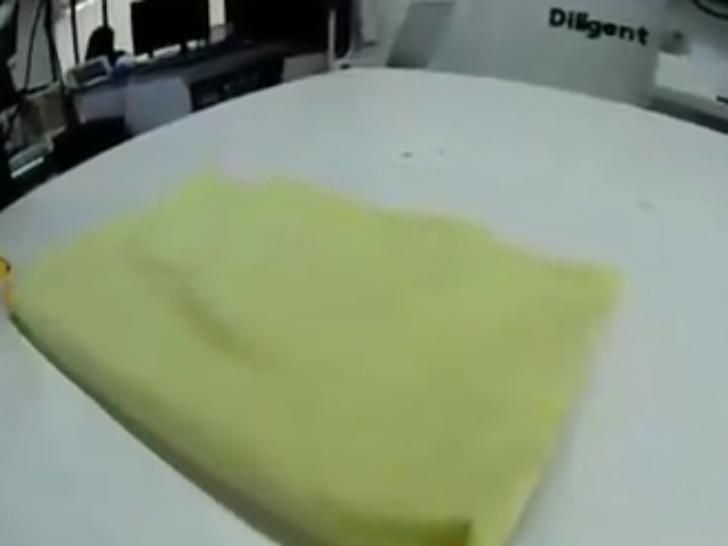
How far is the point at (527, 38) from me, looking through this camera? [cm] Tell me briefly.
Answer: The point at (527, 38) lies at roughly 223.6 cm from the camera.
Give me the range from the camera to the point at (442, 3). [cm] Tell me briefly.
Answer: Looking through the camera, the point at (442, 3) is about 187.2 cm away.
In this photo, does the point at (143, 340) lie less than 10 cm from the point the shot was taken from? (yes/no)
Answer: no
